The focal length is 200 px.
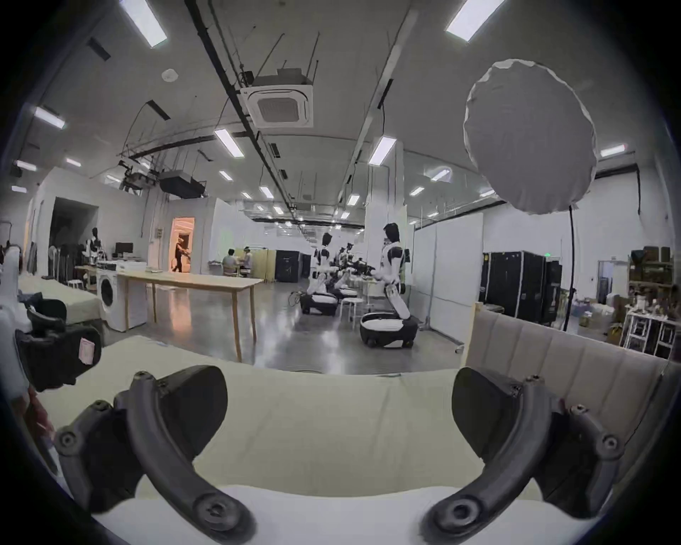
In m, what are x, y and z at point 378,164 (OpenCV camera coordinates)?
(0.899, -2.536, 4.246)

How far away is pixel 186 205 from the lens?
5.749 metres

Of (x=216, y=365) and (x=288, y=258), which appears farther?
(x=288, y=258)

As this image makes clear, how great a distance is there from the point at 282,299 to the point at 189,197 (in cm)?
536.0

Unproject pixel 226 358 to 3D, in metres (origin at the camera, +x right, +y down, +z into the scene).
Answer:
(-1.162, 0.872, 1.723)

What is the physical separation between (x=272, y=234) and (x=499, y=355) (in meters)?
8.436

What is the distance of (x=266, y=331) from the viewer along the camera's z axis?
266.6 cm

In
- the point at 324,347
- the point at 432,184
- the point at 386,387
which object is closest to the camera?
the point at 386,387

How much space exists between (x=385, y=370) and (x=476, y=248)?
6.114ft

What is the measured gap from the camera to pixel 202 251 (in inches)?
232.86

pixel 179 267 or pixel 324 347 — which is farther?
pixel 179 267

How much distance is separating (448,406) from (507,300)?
143.19 inches

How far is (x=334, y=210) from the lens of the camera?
879.3 cm

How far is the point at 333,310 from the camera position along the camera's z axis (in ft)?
12.256

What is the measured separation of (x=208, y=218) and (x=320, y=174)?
4.980 m

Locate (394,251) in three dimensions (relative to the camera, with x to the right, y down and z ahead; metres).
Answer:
(0.625, -0.251, 2.272)

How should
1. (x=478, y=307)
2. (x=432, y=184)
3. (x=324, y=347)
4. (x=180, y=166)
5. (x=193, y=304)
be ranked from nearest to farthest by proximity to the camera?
(x=478, y=307) → (x=324, y=347) → (x=193, y=304) → (x=180, y=166) → (x=432, y=184)

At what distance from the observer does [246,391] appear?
656 millimetres

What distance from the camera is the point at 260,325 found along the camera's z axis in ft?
9.454

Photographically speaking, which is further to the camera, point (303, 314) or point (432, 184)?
point (432, 184)

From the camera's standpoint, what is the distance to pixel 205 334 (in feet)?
7.213

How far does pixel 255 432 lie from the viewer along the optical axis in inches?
17.66

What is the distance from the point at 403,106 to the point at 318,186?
570.3 cm
